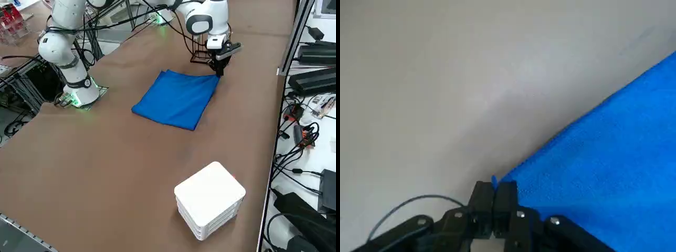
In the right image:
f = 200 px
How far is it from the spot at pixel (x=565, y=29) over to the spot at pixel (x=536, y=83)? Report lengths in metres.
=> 0.063 m
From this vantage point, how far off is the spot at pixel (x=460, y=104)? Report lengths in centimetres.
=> 22.9 cm
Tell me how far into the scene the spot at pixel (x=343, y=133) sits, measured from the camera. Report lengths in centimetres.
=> 24.6 cm
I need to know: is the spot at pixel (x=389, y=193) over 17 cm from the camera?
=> yes
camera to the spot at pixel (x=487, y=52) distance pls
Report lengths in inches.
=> 8.7 in
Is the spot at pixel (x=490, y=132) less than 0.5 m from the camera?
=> yes
